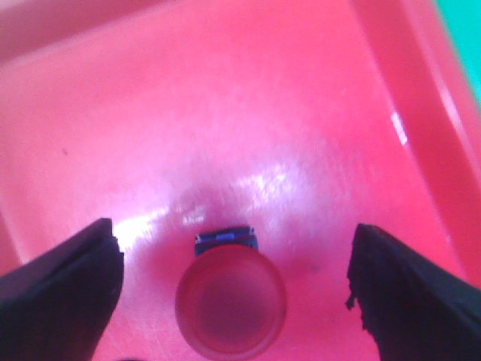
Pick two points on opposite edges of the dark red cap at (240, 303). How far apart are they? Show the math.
Actual span ~ 3.7 cm
Edges: (176, 303), (285, 303)
Span in the image = 285 - 176 = 109 px
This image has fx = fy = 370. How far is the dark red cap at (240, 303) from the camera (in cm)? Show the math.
Distance = focal length * actual span / span in the image = 370 * 3.7 / 109 = 12.6 cm
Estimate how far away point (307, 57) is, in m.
0.212
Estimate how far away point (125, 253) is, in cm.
19.6
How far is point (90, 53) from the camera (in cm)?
20.7
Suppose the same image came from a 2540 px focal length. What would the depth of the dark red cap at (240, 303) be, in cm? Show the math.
Distance = focal length * actual span / span in the image = 2540 * 3.7 / 109 = 86.2 cm
